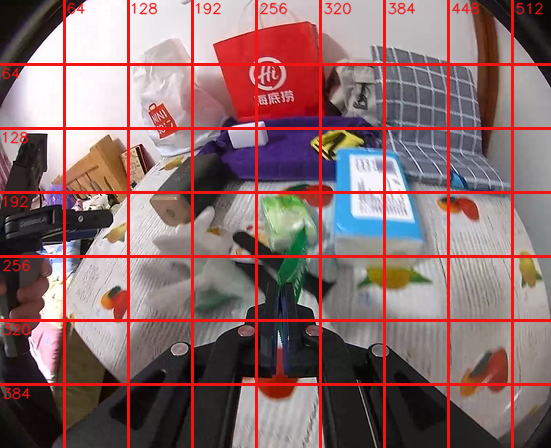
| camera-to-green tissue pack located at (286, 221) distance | 9.4 inches. |
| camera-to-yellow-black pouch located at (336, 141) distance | 13.9 inches. |
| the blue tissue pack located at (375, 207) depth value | 7.6 inches. |
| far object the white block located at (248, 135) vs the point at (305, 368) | The white block located at (248, 135). |
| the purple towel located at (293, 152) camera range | 15.6 inches. |
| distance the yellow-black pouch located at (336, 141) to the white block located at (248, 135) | 7.6 inches. |
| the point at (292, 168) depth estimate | 12.7 inches. |
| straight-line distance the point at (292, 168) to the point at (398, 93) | 10.5 inches. |
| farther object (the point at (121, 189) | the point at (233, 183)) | The point at (121, 189). |
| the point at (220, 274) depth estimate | 8.5 inches. |
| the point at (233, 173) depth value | 14.0 inches. |
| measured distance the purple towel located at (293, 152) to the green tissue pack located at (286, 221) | 8.5 inches. |
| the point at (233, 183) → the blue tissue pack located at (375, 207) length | 10.2 inches. |
